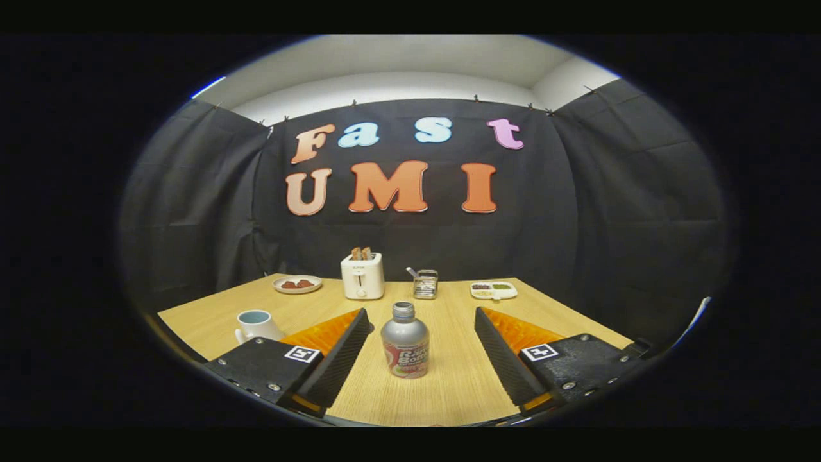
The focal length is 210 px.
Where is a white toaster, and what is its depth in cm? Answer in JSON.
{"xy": [362, 276], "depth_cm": 70.7}
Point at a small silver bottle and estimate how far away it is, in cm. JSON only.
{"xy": [405, 342], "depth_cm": 27.3}
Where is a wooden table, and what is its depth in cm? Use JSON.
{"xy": [449, 385], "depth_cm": 26.2}
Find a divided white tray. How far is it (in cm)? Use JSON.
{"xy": [494, 290], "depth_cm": 75.4}
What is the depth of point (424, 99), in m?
0.922
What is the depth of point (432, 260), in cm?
96.3
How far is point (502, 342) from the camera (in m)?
0.089
